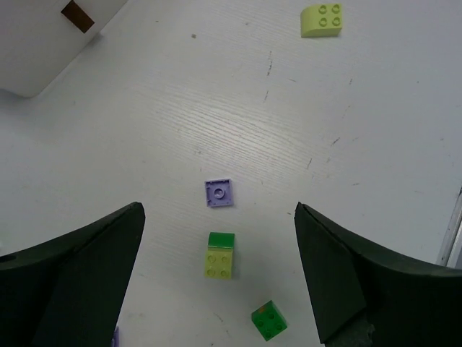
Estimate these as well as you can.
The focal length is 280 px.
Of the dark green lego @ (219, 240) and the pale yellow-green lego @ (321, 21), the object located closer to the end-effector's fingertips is the dark green lego.
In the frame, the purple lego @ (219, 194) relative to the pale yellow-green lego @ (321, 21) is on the left.
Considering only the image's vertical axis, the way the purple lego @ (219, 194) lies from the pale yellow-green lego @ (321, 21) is down.
